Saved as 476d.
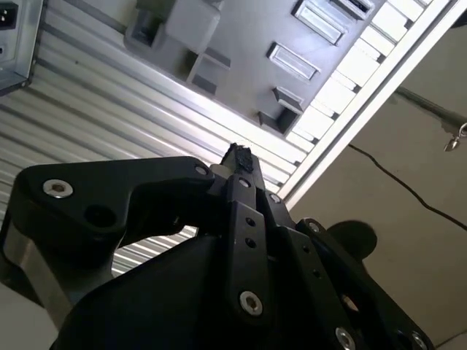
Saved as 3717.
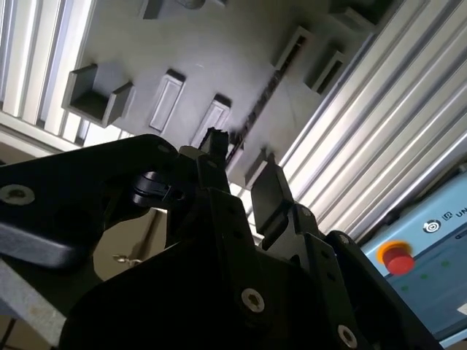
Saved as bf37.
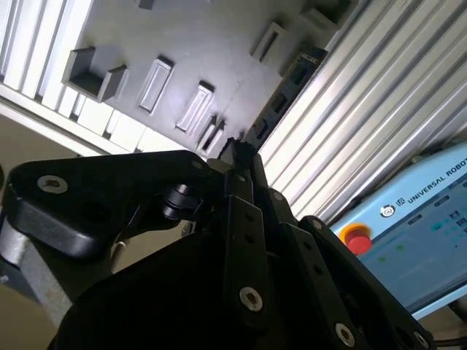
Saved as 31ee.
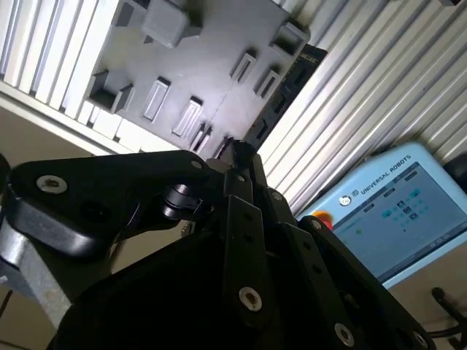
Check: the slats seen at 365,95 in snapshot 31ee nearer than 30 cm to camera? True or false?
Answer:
false
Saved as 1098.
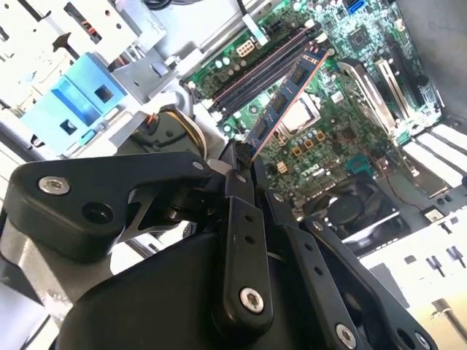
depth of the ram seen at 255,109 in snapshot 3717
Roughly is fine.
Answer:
27 cm
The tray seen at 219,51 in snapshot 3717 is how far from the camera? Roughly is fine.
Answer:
25 cm
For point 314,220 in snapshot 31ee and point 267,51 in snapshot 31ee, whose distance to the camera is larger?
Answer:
point 267,51 in snapshot 31ee
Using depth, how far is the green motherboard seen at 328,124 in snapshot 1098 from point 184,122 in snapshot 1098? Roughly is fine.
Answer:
19 cm
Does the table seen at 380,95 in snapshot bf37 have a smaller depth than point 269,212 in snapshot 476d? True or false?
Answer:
false
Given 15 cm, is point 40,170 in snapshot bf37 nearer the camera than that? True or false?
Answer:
true
